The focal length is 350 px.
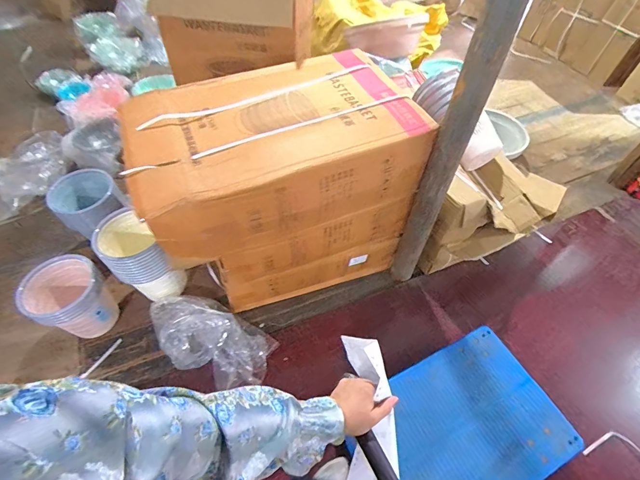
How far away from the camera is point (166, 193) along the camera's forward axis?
978mm

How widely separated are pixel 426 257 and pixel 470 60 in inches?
36.18

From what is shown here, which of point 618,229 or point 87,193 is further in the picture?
point 618,229

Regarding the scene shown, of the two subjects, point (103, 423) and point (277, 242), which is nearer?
point (103, 423)

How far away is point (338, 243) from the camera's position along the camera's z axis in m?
1.382

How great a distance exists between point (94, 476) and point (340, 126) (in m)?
1.004

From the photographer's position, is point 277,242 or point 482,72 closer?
point 482,72

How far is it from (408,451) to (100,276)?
1484 millimetres

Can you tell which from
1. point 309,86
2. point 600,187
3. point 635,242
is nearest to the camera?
point 309,86

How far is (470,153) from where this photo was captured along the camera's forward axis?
61.44 inches

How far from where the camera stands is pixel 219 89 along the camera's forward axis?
48.44 inches

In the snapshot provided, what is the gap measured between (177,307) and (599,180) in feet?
8.651

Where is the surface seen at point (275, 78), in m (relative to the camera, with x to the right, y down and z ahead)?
(-0.161, -0.592, 1.270)

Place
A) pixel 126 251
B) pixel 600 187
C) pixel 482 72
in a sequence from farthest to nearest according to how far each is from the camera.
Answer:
pixel 600 187 → pixel 126 251 → pixel 482 72

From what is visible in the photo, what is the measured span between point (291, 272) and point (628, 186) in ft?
7.130

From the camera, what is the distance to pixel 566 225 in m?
2.046

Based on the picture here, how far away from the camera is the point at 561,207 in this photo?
2119 mm

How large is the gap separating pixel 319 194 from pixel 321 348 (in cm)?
77.2

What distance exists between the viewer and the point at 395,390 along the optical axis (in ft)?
4.106

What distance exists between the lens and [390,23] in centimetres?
187.0

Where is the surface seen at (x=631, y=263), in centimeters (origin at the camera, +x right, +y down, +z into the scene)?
(168.8, 12.7, 188.2)

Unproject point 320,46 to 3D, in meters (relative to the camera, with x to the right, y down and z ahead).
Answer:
(0.002, -1.309, 2.341)

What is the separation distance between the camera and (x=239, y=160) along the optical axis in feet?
3.287
